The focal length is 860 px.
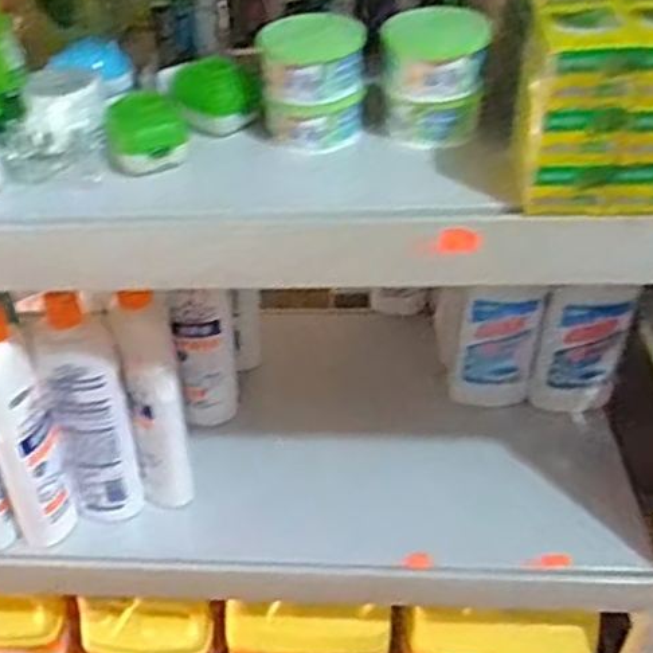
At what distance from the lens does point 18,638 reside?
3.038 ft

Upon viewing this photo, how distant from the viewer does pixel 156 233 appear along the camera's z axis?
1.909ft

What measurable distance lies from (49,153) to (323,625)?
1.937 ft

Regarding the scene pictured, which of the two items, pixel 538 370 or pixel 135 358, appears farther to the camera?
pixel 538 370

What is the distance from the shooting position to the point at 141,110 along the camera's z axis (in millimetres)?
597

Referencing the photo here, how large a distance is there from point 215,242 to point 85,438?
263 millimetres

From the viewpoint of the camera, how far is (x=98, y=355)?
71.5 centimetres

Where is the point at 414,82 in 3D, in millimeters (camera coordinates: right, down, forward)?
(55, -157, 590)

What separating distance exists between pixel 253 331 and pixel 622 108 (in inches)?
20.47

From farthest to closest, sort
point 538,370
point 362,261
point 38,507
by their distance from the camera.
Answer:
point 538,370 > point 38,507 > point 362,261

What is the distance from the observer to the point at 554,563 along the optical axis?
786 millimetres

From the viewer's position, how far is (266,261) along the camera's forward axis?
1.927ft

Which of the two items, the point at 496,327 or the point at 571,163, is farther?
the point at 496,327

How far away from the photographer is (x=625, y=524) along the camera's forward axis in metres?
0.862

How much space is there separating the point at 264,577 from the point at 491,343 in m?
0.328

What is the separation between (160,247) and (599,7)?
0.297 meters

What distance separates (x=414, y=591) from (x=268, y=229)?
414mm

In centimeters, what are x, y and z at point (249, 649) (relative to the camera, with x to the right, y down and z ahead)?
(-8.6, 36.2, 93.8)

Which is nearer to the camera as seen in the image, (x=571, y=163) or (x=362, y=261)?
(x=571, y=163)

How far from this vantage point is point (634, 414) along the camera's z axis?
127.6cm

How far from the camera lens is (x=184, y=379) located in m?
0.862

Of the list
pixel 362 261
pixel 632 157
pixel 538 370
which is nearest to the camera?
pixel 632 157

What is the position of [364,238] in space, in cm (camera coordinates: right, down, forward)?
(2.3, -5.6, 57.7)
